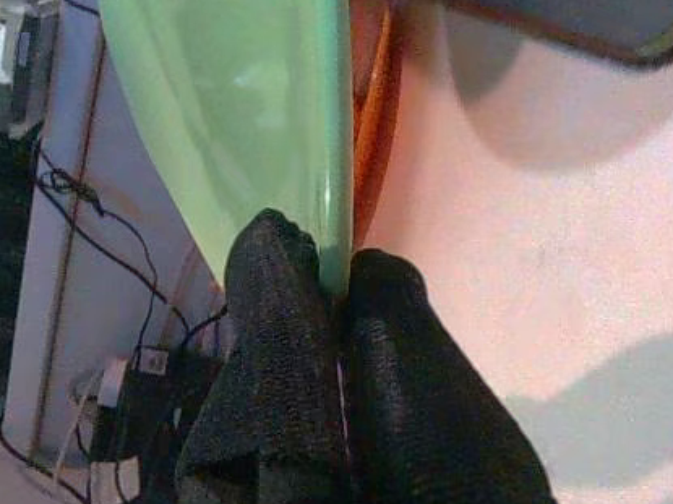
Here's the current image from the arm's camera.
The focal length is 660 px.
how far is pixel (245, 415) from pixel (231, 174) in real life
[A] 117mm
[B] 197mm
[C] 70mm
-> A
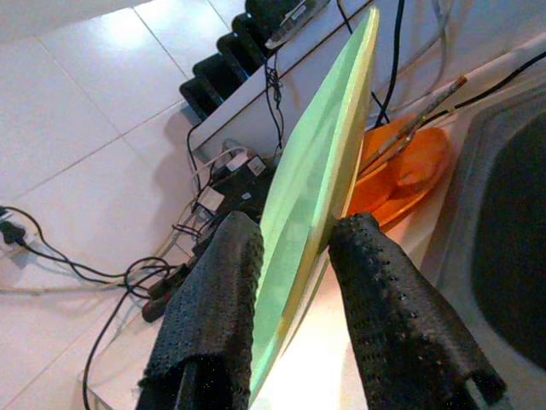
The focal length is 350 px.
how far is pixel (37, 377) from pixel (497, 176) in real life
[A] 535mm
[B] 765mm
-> B
